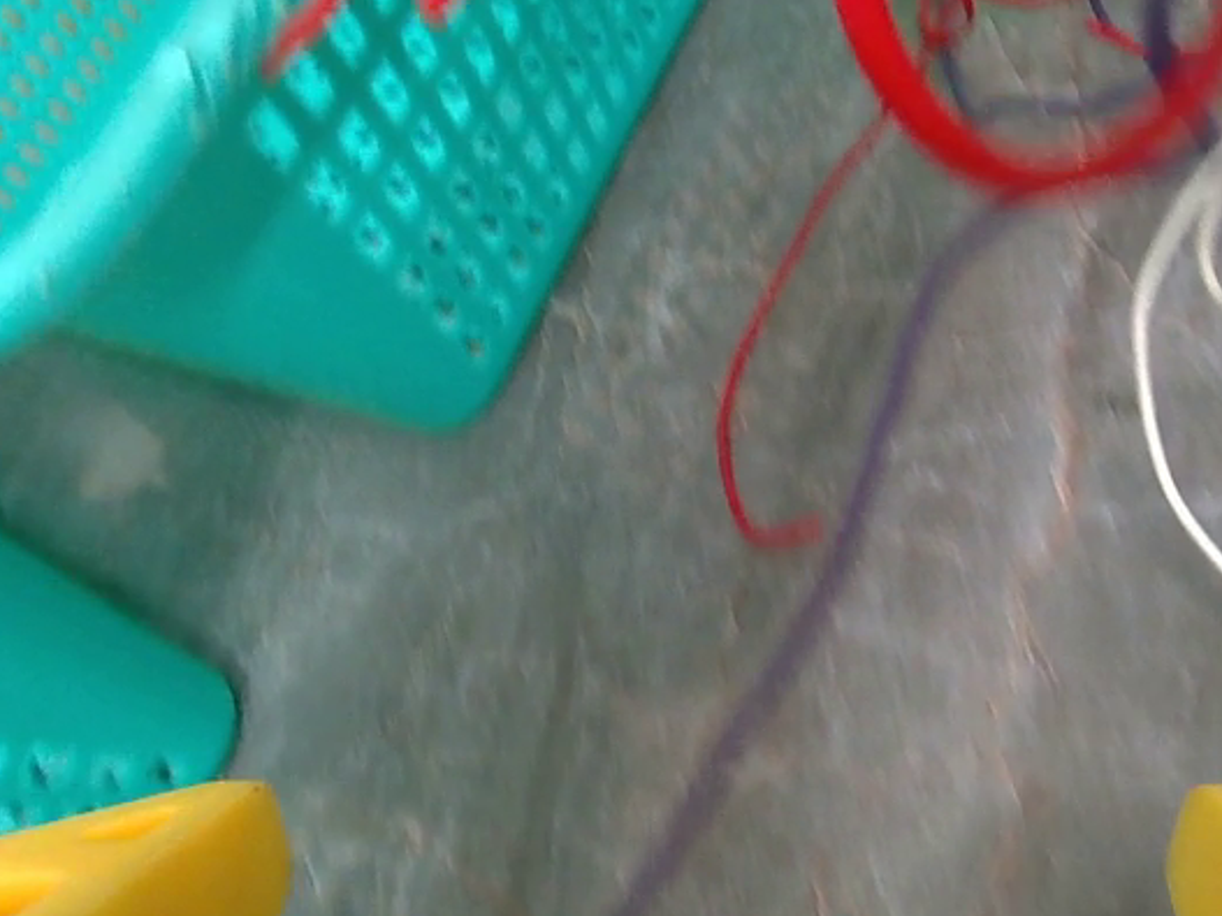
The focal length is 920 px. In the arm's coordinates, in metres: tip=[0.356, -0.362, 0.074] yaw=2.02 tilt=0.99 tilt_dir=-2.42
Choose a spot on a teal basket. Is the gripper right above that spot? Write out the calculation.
Teal basket: pixel (362, 233)
Where the gripper would land: (875, 875)
Offset right in the image ≈ -0.066 m
Offset up in the image ≈ 0.102 m
Image right, in the arm's axes = (cos(yaw), sin(yaw)) = (cos(2.02), sin(2.02)) = (-0.434, 0.901)
Image up, in the arm's axes = (-sin(yaw), cos(yaw)) = (-0.901, -0.434)
Move = offset right · image right + offset up · image up = -0.066 · (-0.434, 0.901) + 0.102 · (-0.901, -0.434) = (-0.063, -0.104) m
Goal = tip + move = (0.356, -0.362) + (-0.063, -0.104) = (0.293, -0.466) m
Length of the move = √((-0.063)² + (-0.104)²) = 0.122 m
Lined up (within 0.02 m)? 0.122 ≥ 0.02, so no
